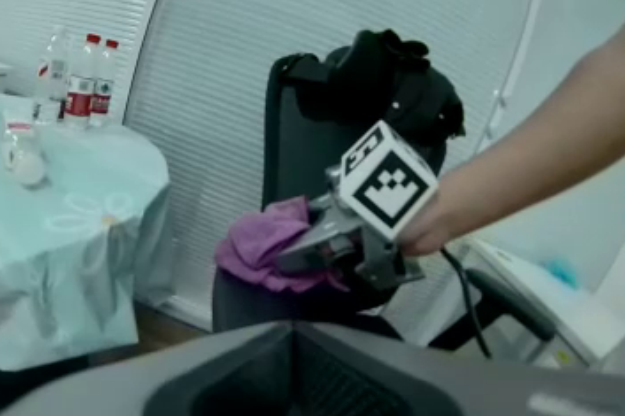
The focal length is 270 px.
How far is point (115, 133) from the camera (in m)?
0.618
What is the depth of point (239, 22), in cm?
71.1
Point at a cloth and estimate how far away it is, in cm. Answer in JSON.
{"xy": [257, 239], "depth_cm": 28.1}
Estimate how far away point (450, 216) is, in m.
0.225
